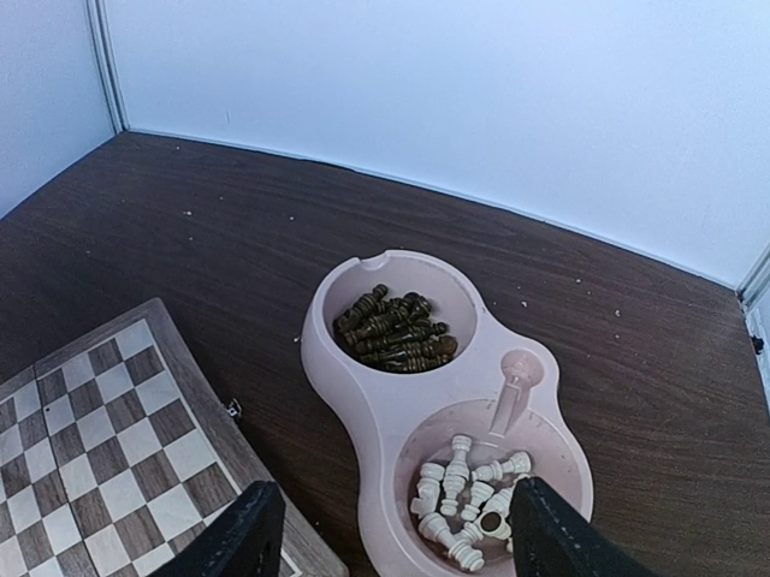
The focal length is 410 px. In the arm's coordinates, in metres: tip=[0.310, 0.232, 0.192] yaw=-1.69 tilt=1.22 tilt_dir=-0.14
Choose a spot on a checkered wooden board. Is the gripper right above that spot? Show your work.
Checkered wooden board: at (113, 475)
Spot straight below the gripper: (383, 570)
Error right in the image: about -0.190 m
Error up in the image: about 0.038 m
Image right, in the arm's axes = (cos(yaw), sin(yaw)) = (cos(-1.69), sin(-1.69)) = (-0.119, -0.993)
Image up, in the arm's axes = (-sin(yaw), cos(yaw)) = (0.993, -0.119)
Move = error right * image right + error up * image up = -0.190 * (-0.119, -0.993) + 0.038 * (0.993, -0.119) = (0.060, 0.184) m
New position = tip + move = (0.310, 0.232) + (0.060, 0.184) = (0.370, 0.416) m
Length of the move = sqrt(0.060^2 + 0.184^2) = 0.194 m
Lined up (within 0.02 m)? 0.194 >= 0.02, so no
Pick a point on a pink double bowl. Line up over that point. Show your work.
Pink double bowl: at (493, 396)
Spot straight below the gripper: (383, 570)
Error right in the image: about 0.073 m
Error up in the image: about 0.112 m
Image right, in the arm's axes = (cos(yaw), sin(yaw)) = (cos(-1.69), sin(-1.69)) = (-0.119, -0.993)
Image up, in the arm's axes = (-sin(yaw), cos(yaw)) = (0.993, -0.119)
Move = error right * image right + error up * image up = 0.073 * (-0.119, -0.993) + 0.112 * (0.993, -0.119) = (0.103, -0.086) m
New position = tip + move = (0.310, 0.232) + (0.103, -0.086) = (0.413, 0.146) m
Length of the move = sqrt(0.103^2 + (-0.086)^2) = 0.134 m
Lined up to begin with (within 0.02 m)? 0.134 >= 0.02, so no
